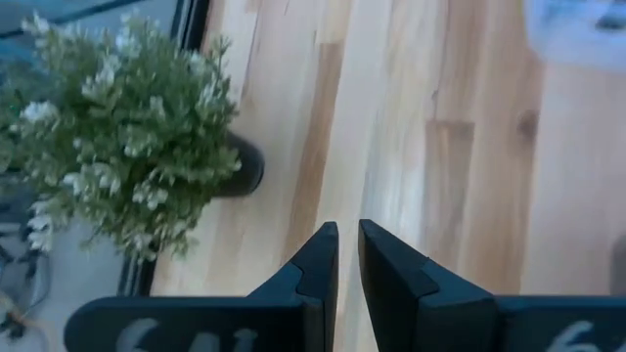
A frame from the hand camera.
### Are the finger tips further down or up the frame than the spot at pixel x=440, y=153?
Down.

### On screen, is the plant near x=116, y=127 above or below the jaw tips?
Above.

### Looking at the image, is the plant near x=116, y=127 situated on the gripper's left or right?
left

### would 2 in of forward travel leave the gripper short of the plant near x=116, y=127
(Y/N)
Y.

